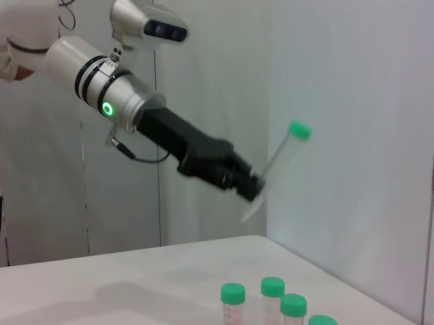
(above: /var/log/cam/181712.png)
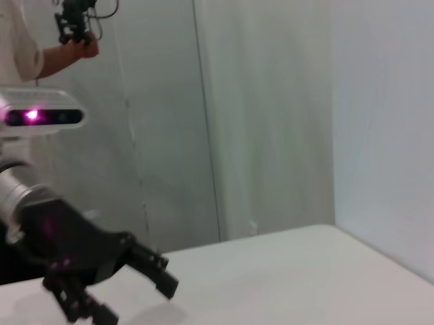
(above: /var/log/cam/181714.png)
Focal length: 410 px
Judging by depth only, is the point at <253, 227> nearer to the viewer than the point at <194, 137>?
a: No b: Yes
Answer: b: Yes
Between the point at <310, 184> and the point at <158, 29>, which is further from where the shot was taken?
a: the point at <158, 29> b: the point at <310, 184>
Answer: a: the point at <158, 29>
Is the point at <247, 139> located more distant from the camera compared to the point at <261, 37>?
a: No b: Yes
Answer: b: Yes
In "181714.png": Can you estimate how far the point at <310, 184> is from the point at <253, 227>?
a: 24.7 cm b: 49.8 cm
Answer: b: 49.8 cm
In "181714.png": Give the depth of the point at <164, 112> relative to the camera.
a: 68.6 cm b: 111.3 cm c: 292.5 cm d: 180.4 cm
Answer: d: 180.4 cm
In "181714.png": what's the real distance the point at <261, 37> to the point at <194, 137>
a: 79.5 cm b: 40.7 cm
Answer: a: 79.5 cm
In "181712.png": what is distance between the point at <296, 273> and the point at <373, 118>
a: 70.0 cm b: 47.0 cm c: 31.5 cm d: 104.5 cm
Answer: c: 31.5 cm
